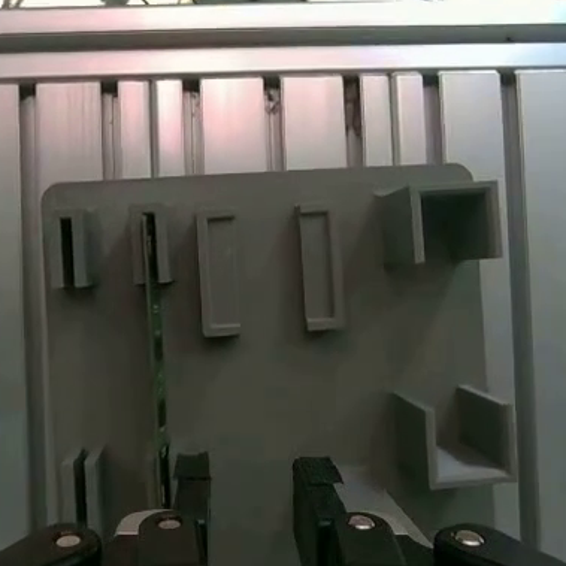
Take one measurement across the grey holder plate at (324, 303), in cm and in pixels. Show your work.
Actual span ~ 20.6 cm
Edges: (51, 397), (485, 375)
Span in the image = sqrt((485 - 51)**2 + (397 - 375)**2) = 435 px
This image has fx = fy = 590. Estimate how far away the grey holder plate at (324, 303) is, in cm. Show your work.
Depth = focal length * actual span / span in the image = 590 * 20.6 / 435 = 27.9 cm
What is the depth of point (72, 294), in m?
0.278
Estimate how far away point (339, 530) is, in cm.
10.9
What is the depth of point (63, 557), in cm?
9.9
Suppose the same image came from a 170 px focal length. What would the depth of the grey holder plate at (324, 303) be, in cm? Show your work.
Depth = focal length * actual span / span in the image = 170 * 20.6 / 435 = 8.1 cm
